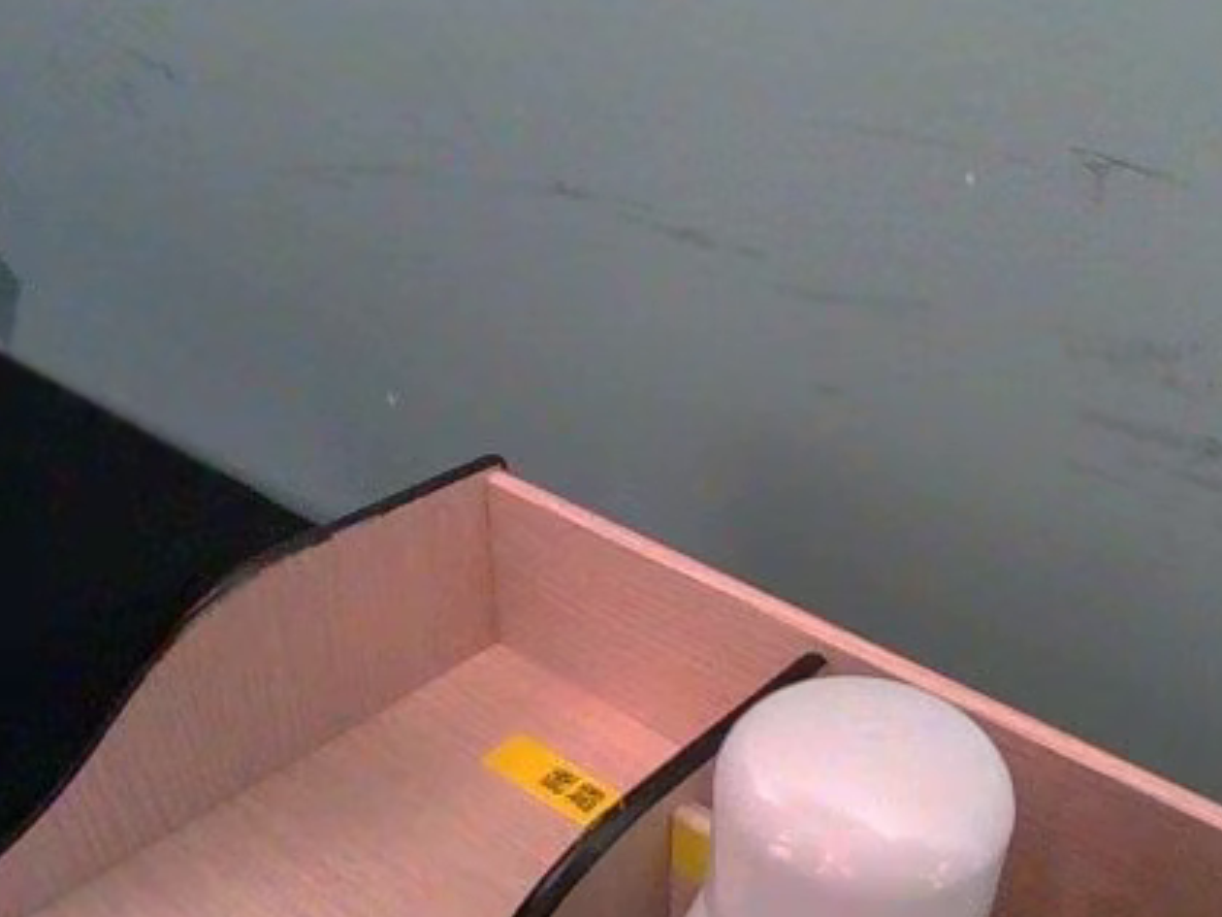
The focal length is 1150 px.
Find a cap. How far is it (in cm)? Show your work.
Location: (859, 793)
Endpoints: (715, 835), (1002, 859)
Size in pixels = √((1002 - 715)² + (859 - 835)²) = 288 px
True size ≈ 3.3 cm
Depth = focal length × true size / size in pixels = 1150 × 3.3 / 288 = 13.2 cm
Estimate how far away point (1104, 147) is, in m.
0.261
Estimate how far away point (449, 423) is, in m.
0.450
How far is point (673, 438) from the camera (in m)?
0.383
